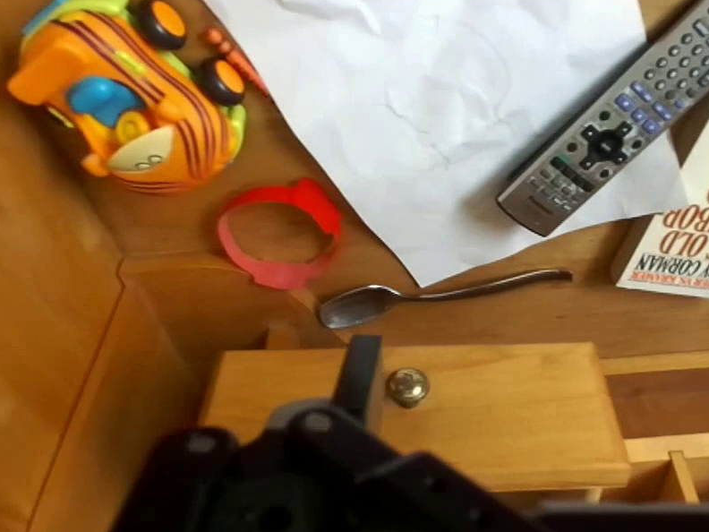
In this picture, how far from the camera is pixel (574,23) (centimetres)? Maybe 36.8 centimetres.
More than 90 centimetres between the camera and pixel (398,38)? no
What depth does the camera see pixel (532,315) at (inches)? Depth: 21.8 inches.
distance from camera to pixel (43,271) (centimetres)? Depth: 42.9 centimetres.
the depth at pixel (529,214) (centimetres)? Its depth is about 43.9 centimetres.
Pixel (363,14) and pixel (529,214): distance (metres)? My estimate is 0.167 metres.
